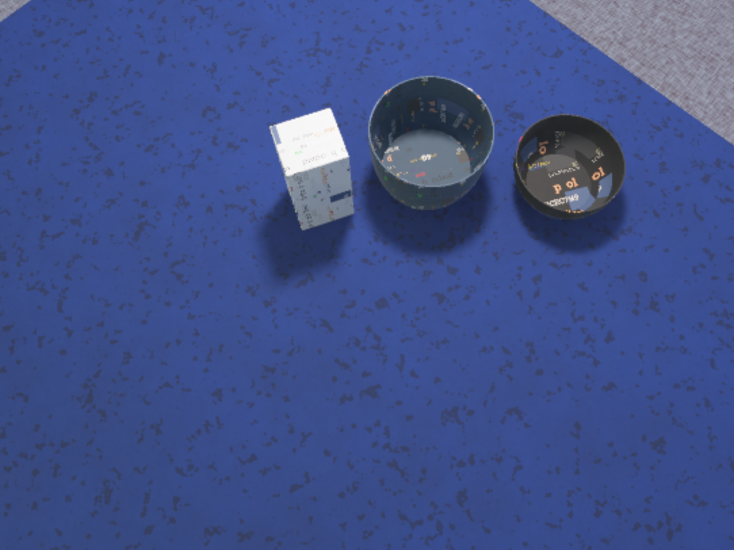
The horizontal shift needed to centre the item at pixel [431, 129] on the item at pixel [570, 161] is 0.140 m.
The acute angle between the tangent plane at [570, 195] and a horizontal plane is 0 deg.
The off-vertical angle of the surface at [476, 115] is 4 deg.
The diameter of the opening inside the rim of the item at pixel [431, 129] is 0.117 m.
